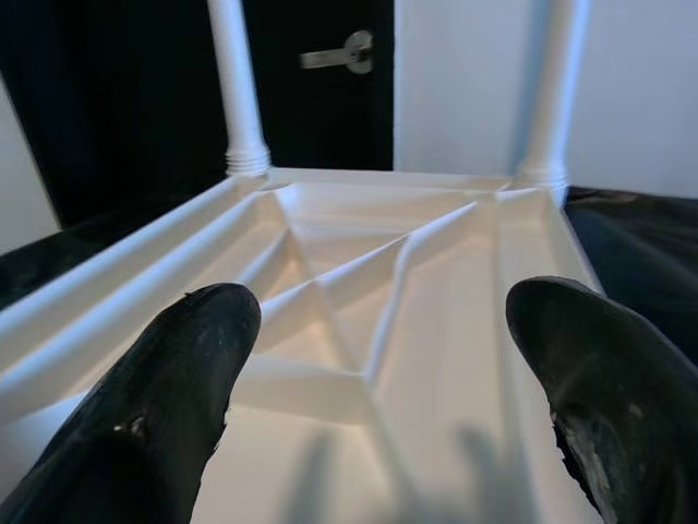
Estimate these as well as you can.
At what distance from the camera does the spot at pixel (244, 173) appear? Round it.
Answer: approx. 47cm
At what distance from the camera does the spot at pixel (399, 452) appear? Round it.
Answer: approx. 19cm
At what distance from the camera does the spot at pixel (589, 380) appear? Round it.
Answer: approx. 7cm
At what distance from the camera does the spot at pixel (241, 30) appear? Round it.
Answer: approx. 47cm
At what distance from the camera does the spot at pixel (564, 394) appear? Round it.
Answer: approx. 8cm
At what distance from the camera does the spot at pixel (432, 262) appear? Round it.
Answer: approx. 34cm
